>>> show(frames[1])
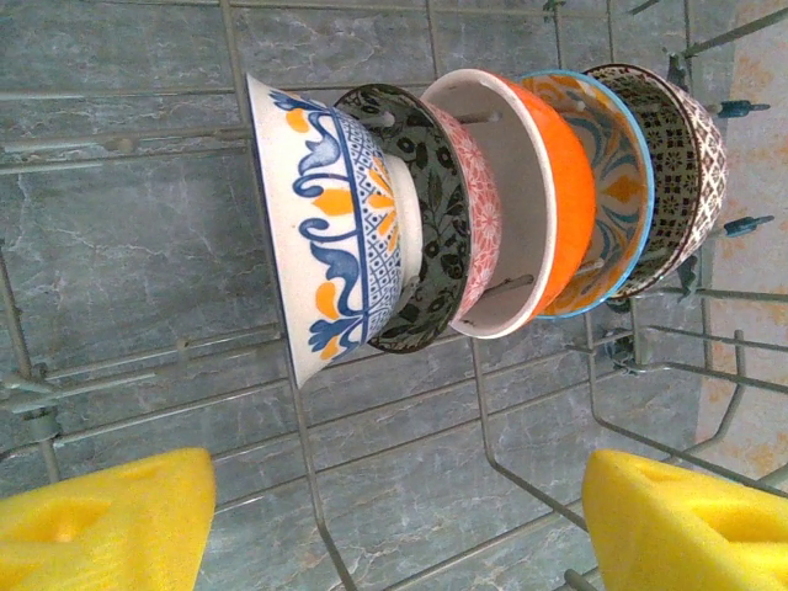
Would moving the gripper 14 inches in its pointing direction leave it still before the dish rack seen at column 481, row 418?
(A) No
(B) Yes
A
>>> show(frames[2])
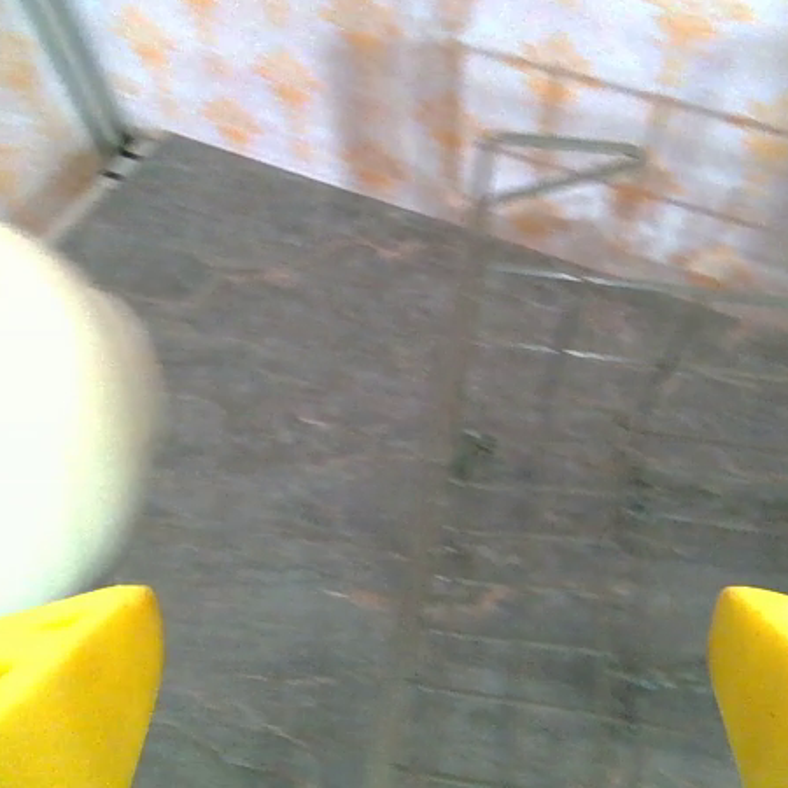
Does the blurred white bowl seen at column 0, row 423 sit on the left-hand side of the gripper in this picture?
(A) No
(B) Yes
B
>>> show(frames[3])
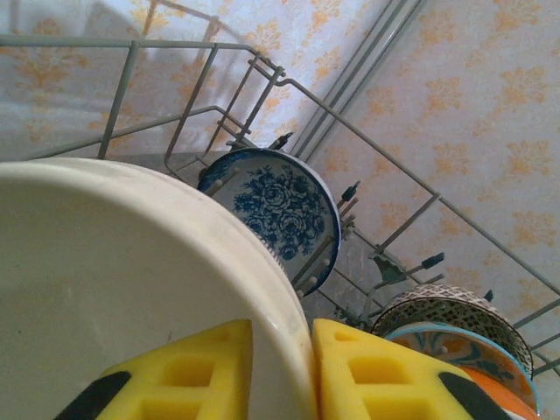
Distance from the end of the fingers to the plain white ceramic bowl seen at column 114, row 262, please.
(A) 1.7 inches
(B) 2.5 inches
B
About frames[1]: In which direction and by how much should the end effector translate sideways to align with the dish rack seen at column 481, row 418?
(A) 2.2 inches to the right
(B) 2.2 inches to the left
A
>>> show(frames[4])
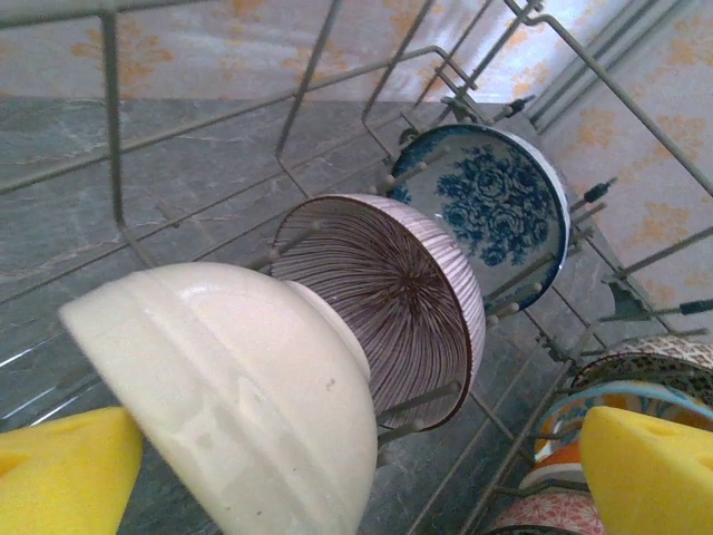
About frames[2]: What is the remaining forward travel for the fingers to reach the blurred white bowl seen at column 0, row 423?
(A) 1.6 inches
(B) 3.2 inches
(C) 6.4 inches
A
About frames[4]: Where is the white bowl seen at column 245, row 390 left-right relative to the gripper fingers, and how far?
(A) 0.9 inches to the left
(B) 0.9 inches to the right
A
